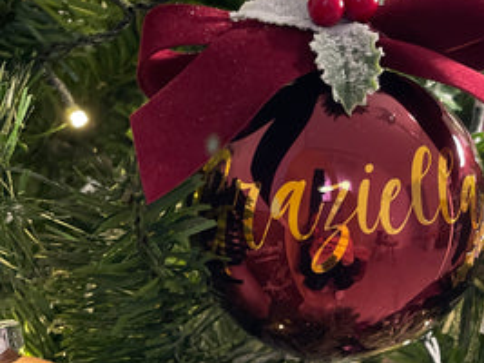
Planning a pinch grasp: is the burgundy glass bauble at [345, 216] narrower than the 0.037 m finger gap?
No.
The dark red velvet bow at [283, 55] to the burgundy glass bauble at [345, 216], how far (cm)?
Approximately 4.8 cm.
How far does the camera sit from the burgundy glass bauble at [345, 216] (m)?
Approximately 0.339 m.
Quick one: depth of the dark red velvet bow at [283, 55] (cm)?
Approximately 35.1 cm.
